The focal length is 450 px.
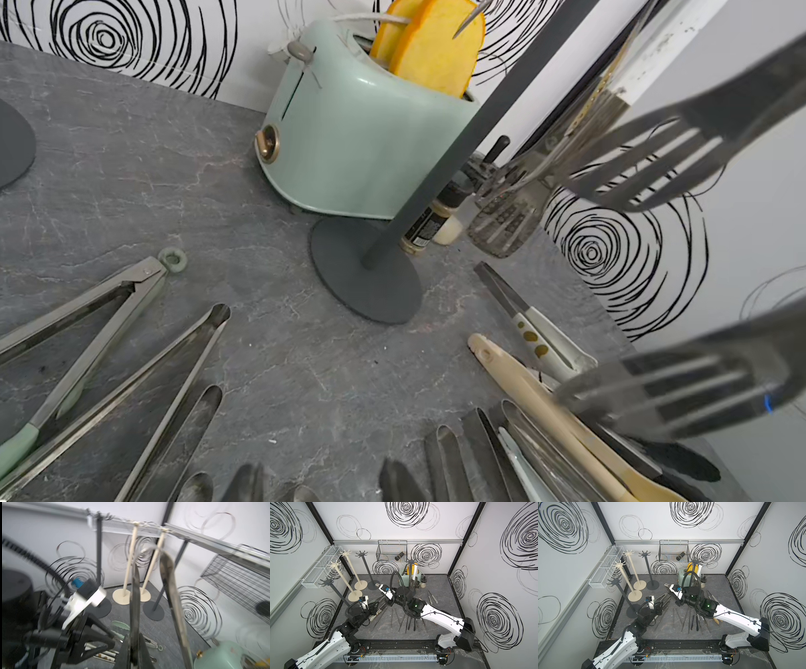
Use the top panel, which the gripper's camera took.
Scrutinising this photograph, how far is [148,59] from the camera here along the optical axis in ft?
1.628

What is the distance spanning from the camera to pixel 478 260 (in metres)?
0.655

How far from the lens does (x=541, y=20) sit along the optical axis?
0.740m

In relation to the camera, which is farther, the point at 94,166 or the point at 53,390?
the point at 94,166

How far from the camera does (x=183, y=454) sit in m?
0.268

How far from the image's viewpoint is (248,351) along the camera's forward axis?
0.342m

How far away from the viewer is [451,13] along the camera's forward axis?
0.450 metres

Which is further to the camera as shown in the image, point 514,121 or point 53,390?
point 514,121

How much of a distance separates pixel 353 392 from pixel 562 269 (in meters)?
0.517

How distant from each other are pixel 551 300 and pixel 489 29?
1.289 feet

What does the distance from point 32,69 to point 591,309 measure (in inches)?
31.05

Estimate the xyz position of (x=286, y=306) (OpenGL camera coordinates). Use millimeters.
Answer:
(-107, -47, -395)

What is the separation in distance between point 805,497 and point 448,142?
60.6cm

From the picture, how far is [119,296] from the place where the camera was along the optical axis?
29.8 centimetres

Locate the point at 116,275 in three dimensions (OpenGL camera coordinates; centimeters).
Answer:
(-20.7, -1.7, -29.3)

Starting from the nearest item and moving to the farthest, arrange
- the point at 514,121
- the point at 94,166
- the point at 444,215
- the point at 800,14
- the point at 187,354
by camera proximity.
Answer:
the point at 187,354 < the point at 94,166 < the point at 444,215 < the point at 800,14 < the point at 514,121

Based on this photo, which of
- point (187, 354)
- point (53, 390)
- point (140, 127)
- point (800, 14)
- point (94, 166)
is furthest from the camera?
point (800, 14)

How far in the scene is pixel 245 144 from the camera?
0.510 m

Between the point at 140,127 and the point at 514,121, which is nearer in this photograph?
the point at 140,127

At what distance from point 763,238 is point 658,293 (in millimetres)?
145

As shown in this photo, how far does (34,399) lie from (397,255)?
377 mm

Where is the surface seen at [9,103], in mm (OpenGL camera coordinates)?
(-356, 125, -341)

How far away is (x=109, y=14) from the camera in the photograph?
445mm
